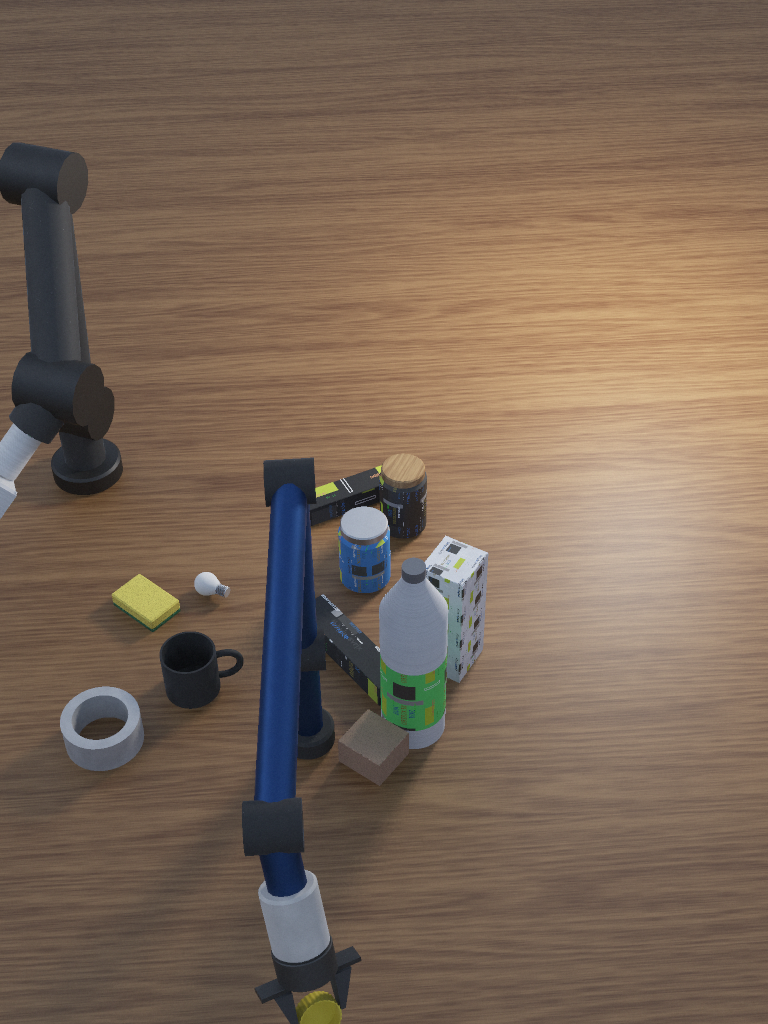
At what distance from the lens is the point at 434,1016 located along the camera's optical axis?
1.662m

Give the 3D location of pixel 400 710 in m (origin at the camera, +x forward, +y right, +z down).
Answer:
(1.889, 0.022, 0.263)

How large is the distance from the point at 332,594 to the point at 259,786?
720mm

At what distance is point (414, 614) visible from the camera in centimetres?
177.3

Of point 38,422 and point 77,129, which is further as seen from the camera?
point 77,129

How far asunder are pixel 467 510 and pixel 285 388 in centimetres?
44.0

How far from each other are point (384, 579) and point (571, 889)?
56.8 cm

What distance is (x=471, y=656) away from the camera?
203.0 cm

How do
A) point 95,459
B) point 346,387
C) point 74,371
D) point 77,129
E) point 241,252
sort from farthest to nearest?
point 77,129, point 241,252, point 346,387, point 95,459, point 74,371

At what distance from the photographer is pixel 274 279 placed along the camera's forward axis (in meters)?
2.757

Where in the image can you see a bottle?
(414, 655)

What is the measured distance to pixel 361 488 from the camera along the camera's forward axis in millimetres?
2268

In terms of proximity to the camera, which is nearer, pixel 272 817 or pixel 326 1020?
pixel 272 817

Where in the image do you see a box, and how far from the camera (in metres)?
[350,647], 2.023 metres

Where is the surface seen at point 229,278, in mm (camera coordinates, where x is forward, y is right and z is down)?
(2761, -299, -452)

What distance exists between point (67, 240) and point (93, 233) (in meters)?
0.931

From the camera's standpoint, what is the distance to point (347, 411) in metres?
2.465

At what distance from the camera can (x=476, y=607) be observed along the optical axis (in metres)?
1.970

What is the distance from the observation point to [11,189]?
1.992 m
